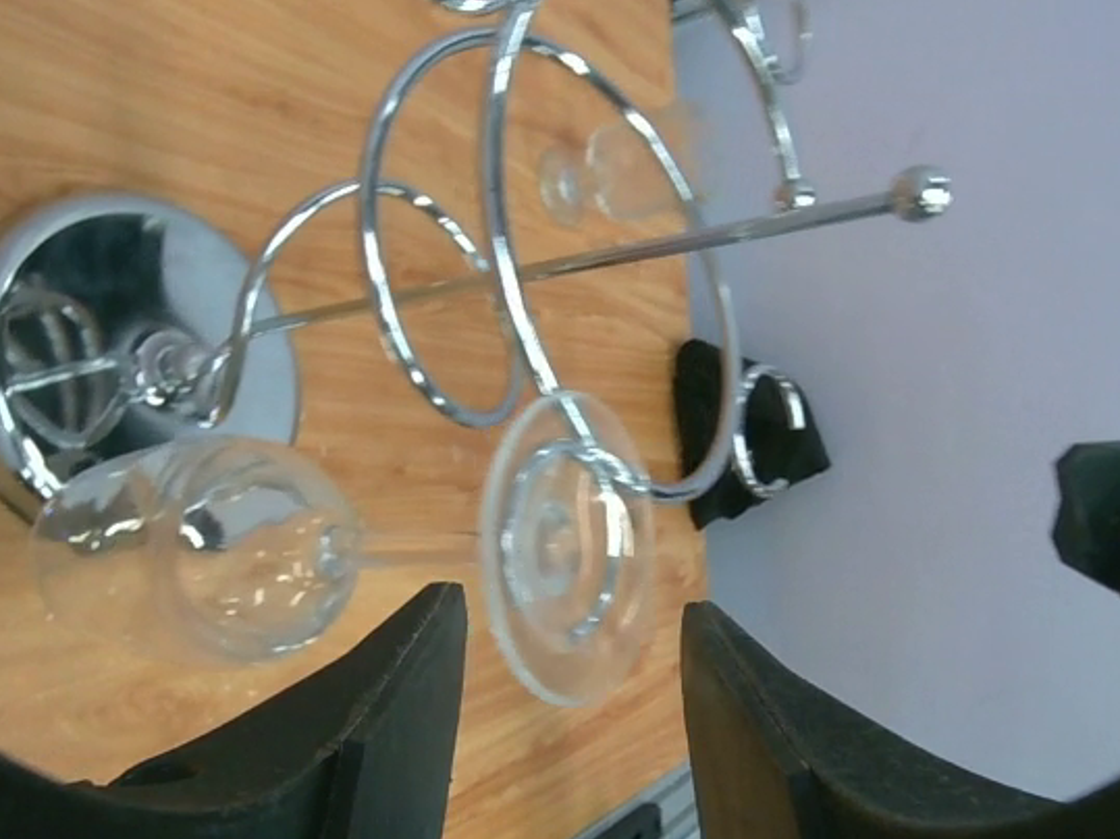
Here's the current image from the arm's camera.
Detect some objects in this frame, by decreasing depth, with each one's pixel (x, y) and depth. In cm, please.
1. black cloth: [776, 449], 81.4 cm
2. clear wine glass: [616, 175], 61.4 cm
3. clear wine glass: [227, 549], 23.4 cm

